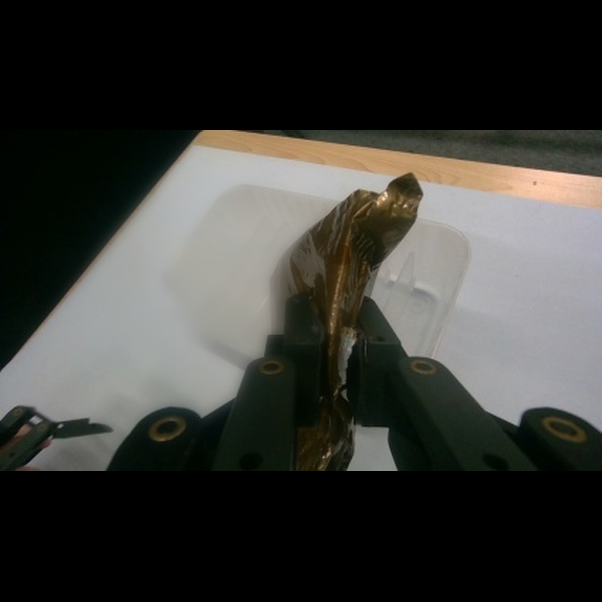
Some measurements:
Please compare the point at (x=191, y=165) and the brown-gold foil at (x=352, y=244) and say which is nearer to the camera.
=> the brown-gold foil at (x=352, y=244)
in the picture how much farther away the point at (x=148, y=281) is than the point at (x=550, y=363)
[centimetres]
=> approx. 17.6 centimetres
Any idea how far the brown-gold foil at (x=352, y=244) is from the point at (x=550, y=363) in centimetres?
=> approx. 24.9 centimetres
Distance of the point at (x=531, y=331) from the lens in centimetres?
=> approx. 25.7 centimetres
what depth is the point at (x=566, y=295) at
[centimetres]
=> approx. 26.1 centimetres
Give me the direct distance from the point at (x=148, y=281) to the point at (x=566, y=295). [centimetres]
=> approx. 46.2 centimetres
